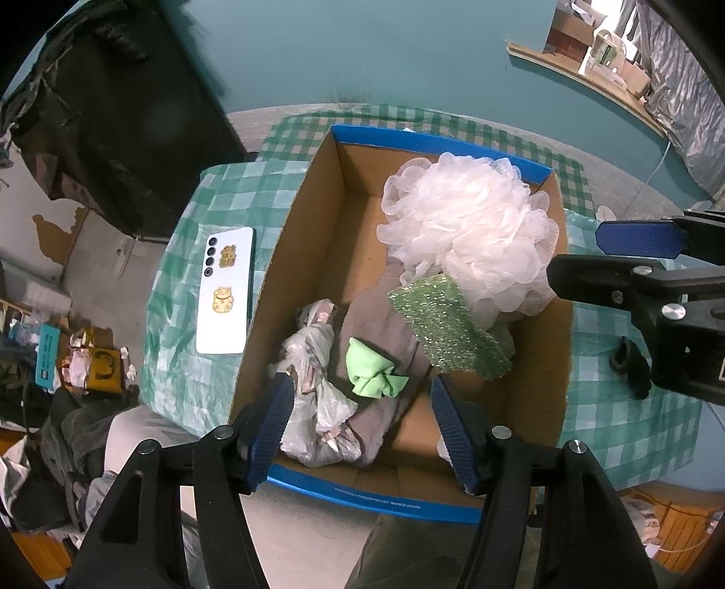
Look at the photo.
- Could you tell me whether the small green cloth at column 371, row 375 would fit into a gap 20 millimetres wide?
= No.
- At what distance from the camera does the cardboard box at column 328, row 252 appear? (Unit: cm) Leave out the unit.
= 31
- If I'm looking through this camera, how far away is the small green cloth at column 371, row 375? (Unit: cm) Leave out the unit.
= 22
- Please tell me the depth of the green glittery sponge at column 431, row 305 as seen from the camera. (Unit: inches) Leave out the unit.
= 8
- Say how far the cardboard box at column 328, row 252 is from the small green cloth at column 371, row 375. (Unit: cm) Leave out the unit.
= 15
